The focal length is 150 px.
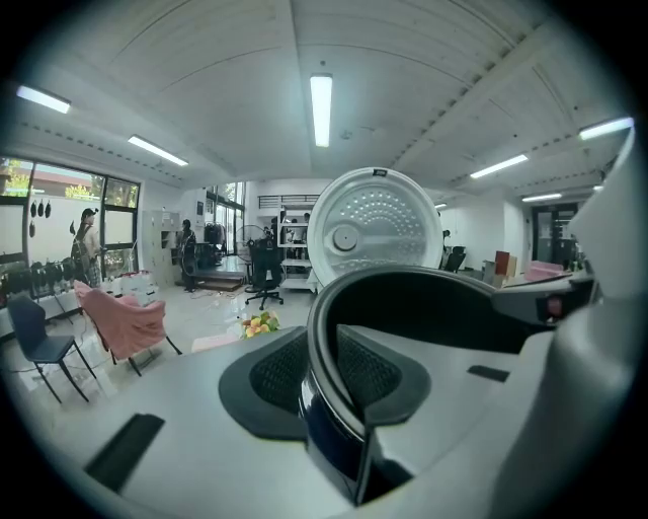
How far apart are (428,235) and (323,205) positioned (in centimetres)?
22.0

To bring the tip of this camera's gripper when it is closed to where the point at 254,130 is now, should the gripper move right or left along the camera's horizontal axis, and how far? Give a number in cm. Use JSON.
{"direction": "left", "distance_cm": 108.0}

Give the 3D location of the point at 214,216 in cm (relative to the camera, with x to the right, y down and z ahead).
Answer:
(-353.4, -124.2, 431.0)

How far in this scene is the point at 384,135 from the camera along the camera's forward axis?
6.838 feet

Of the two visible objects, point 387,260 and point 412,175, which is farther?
point 412,175

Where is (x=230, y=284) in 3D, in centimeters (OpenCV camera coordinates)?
(-211.0, 68.9, 316.5)

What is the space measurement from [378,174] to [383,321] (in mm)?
251

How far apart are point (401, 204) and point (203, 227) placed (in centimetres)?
565.1

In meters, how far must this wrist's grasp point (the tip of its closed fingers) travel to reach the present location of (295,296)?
3.00

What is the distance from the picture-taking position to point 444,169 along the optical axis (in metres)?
2.82

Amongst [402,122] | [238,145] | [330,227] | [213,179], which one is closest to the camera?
[330,227]

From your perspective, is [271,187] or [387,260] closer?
[387,260]

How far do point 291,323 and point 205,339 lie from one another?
5.881 feet

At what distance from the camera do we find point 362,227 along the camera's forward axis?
273 millimetres

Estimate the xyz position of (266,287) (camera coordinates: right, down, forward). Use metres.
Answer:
(-0.933, 0.555, 2.450)

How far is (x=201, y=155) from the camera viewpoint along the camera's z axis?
2139 mm

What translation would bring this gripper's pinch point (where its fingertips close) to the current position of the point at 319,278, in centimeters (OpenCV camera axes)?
(-1.3, -1.2, 15.2)

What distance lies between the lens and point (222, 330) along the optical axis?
1.63 m

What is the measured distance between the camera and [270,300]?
2.71 m

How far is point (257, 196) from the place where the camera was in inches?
181.11

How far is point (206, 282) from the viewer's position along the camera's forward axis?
3.14 m

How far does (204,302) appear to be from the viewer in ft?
7.64

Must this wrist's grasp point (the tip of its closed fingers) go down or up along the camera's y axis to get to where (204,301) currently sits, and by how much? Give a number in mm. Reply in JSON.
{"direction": "down", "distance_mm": 830}

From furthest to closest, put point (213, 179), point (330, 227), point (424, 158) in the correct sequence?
point (213, 179)
point (424, 158)
point (330, 227)

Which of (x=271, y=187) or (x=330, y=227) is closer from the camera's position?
(x=330, y=227)

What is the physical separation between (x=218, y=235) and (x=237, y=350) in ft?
17.89

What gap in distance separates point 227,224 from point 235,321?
3.79 meters
